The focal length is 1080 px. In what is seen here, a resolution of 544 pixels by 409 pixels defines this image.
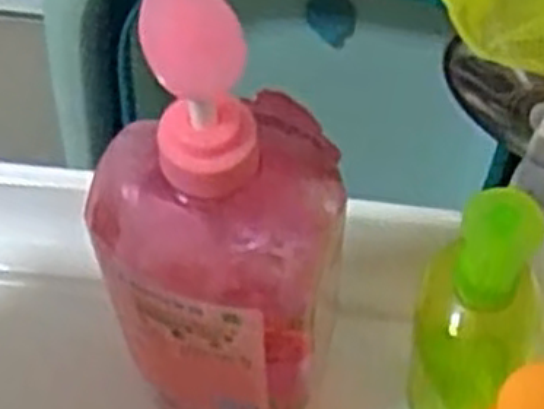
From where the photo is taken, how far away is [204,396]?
50.7 cm

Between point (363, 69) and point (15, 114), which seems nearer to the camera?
point (363, 69)

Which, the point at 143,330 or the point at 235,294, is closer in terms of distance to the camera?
the point at 235,294

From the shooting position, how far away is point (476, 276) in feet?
1.48

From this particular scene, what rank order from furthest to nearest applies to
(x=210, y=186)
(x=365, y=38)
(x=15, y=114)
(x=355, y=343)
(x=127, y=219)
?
(x=15, y=114) > (x=365, y=38) > (x=355, y=343) > (x=127, y=219) > (x=210, y=186)

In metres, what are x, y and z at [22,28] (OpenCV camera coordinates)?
(-0.233, -0.165, 1.022)

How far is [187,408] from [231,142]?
19.5 centimetres

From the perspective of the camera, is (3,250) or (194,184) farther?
(3,250)

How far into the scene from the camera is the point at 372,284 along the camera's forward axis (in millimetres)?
583

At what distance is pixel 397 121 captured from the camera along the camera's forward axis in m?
1.02

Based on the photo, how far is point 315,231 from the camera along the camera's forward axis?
41.6cm

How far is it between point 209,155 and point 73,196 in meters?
0.24

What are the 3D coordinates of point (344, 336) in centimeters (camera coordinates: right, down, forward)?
(3.9, 7.0, 57.8)

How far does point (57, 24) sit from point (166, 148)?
2.179 ft

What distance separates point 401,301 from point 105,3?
19.48 inches

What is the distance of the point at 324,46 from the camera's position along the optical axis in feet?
3.20

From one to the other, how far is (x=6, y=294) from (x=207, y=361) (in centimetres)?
18.3

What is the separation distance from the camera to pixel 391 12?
897 mm

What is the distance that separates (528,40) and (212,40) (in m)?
0.19

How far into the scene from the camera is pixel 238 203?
0.41 meters

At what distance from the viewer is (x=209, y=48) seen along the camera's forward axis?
1.129ft

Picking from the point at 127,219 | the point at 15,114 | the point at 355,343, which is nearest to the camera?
the point at 127,219

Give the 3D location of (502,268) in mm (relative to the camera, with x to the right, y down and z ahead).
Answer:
(94, 26, 438)
